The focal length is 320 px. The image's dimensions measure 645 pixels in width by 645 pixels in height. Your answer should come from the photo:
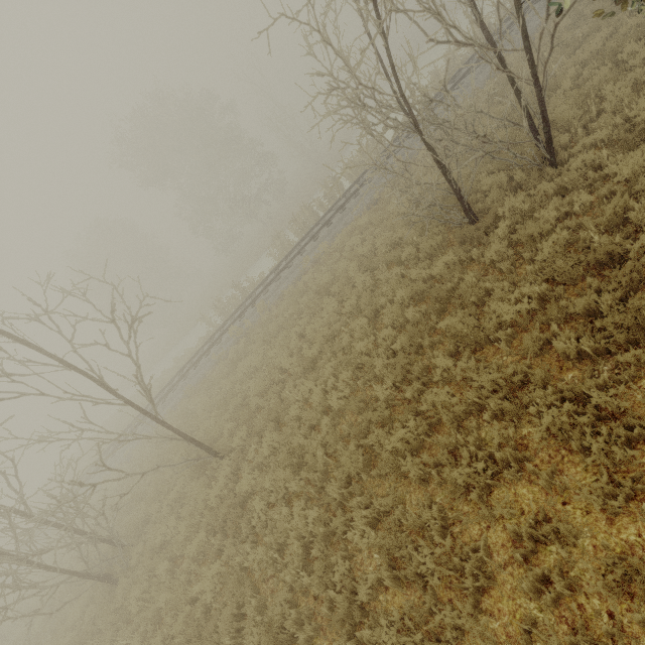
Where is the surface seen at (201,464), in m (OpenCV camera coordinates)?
(-3.89, 4.53, 10.32)

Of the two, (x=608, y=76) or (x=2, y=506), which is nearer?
(x=608, y=76)

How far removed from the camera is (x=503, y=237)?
6844 mm

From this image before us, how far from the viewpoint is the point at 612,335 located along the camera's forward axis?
4.14 meters

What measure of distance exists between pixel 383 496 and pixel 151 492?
10.2 m

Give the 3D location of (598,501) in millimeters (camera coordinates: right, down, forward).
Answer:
(2870, 1862, 3357)

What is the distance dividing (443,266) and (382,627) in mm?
6513

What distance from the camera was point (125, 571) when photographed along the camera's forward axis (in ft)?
32.2

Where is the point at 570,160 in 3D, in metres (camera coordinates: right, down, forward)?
(5.32, -3.46, 6.90)

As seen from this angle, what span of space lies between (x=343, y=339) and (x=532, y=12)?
1778 cm

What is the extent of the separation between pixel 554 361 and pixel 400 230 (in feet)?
23.3

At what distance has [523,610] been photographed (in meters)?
3.46

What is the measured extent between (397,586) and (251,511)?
3.84 metres

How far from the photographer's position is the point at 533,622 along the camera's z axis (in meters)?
3.22

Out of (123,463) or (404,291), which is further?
(123,463)

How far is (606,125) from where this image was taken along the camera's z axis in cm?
681

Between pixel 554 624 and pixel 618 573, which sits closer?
pixel 618 573

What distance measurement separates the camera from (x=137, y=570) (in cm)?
953

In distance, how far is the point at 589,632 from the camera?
9.74 ft

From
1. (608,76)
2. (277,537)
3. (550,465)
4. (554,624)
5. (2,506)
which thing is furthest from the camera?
(2,506)

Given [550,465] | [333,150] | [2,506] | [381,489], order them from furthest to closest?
1. [333,150]
2. [2,506]
3. [381,489]
4. [550,465]

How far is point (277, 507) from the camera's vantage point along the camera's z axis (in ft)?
22.1
